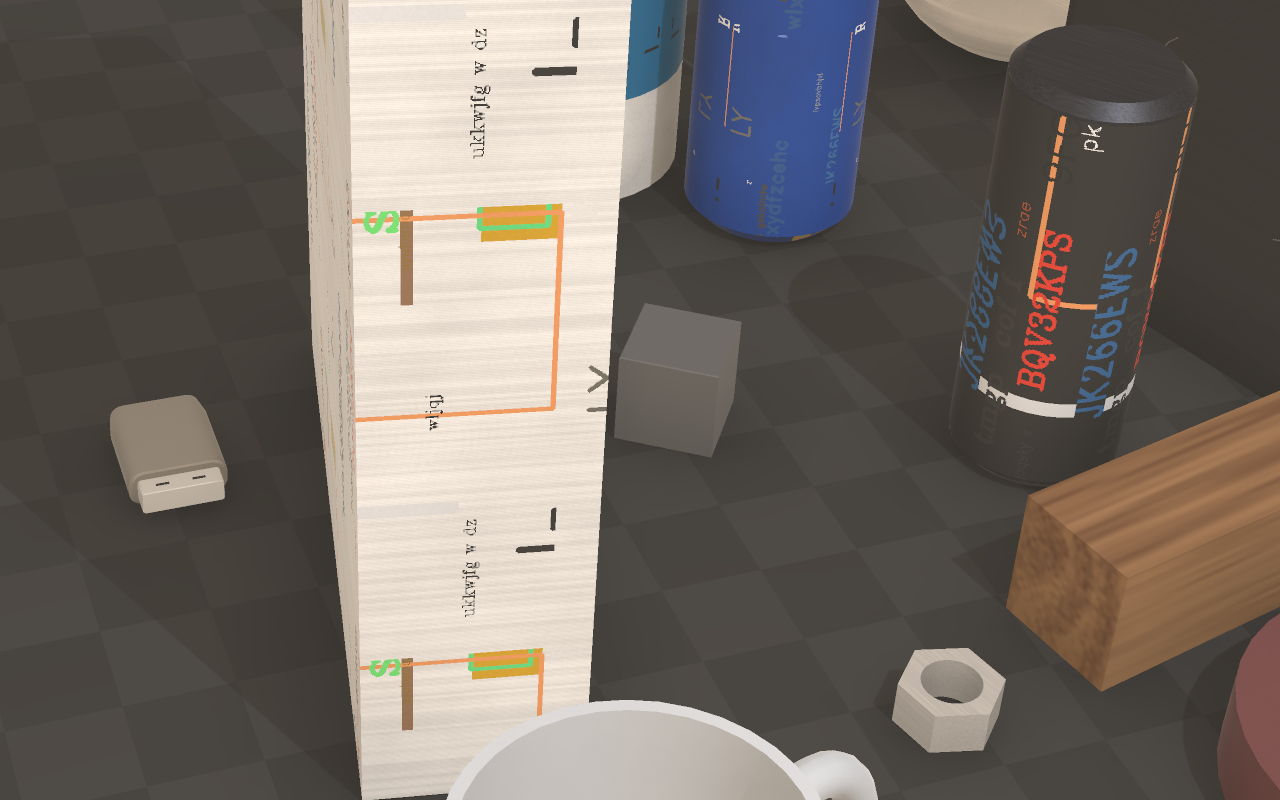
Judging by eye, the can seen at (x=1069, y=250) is 26.7 inches from the camera.
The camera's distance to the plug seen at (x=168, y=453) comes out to 27.7 inches.
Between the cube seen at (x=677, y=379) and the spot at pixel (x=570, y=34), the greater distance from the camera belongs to the cube seen at (x=677, y=379).
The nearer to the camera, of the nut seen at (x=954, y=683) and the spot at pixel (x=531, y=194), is the spot at pixel (x=531, y=194).
